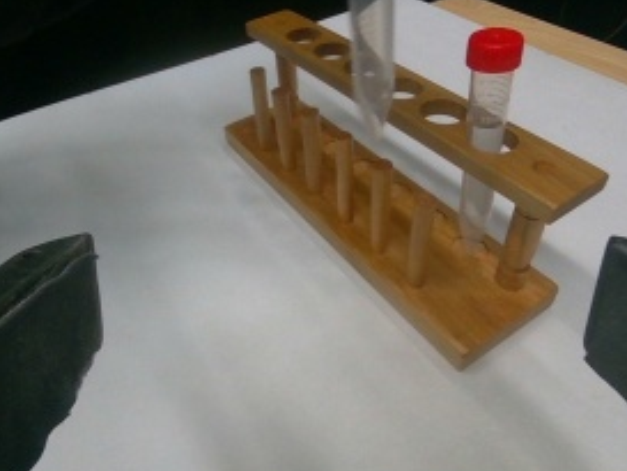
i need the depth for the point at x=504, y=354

~24.6cm

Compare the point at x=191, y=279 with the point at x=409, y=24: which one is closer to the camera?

the point at x=191, y=279

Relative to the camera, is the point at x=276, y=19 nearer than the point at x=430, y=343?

no

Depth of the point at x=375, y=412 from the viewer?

~22.8cm

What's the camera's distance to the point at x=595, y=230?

~30.3cm

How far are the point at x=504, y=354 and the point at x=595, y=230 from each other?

~11.2cm

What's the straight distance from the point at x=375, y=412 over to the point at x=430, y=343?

~4.6cm

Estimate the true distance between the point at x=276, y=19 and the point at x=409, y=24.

~23.7cm

